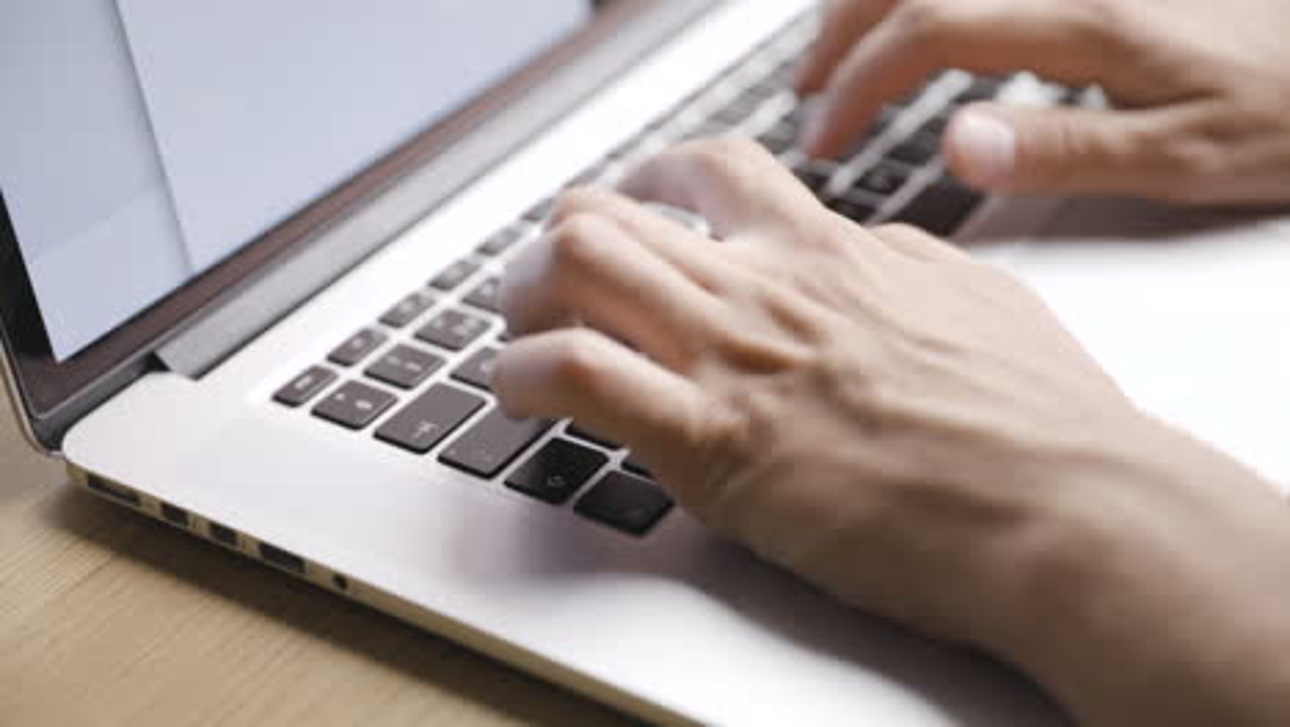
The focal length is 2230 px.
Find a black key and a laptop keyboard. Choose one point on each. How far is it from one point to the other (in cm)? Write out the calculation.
Black key: pixel (431, 417), depth ≈ 45.8 cm
Laptop keyboard: pixel (467, 334), depth ≈ 48.4 cm
Offset across the image ≈ 1.8 cm
Depth offset = 48.4 − 45.8 = 2.6 cm
Total distance = √(offset across the image² + depth offset²) = √(1.8² + 2.6²) = 3.2 cm
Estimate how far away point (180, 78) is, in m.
0.466
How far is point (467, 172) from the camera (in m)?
0.541
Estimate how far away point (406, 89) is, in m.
0.523
